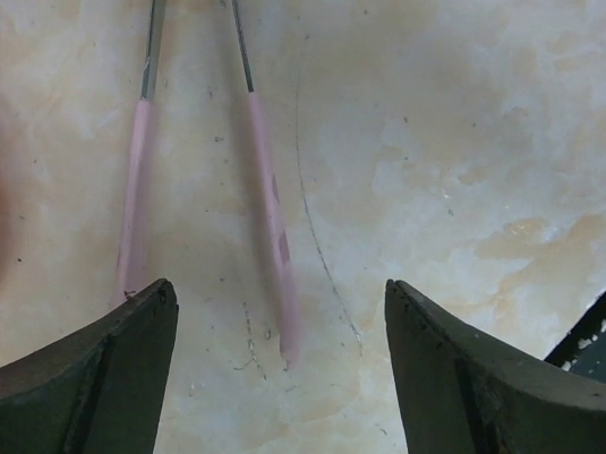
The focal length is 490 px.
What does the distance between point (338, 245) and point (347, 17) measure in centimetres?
8.6

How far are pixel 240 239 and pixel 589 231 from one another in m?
0.14

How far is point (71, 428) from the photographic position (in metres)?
0.07

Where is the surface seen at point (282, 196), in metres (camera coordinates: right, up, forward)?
(-0.008, 0.012, 0.189)

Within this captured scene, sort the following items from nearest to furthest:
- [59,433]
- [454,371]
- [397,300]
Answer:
[59,433] < [454,371] < [397,300]

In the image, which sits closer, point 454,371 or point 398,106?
point 454,371

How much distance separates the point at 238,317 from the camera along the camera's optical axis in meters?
0.19

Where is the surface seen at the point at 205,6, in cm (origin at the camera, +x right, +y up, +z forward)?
(-3.6, 8.3, 18.1)

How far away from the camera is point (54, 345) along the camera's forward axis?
0.09 meters

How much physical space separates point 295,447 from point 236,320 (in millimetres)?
58

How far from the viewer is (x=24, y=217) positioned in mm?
183

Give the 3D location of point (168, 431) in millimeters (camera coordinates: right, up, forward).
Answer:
(-54, -82, 193)

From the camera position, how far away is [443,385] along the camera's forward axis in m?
0.10

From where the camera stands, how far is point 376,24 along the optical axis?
18.6 centimetres

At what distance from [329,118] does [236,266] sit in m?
0.07

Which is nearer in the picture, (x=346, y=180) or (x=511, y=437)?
(x=511, y=437)

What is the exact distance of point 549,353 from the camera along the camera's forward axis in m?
0.20

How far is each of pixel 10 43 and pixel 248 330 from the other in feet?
0.46

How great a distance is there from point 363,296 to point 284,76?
9.0 centimetres

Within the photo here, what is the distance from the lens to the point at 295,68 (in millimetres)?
185

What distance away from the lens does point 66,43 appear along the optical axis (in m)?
0.18

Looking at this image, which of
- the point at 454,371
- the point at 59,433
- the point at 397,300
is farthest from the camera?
the point at 397,300

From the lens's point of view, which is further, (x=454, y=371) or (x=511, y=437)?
(x=454, y=371)
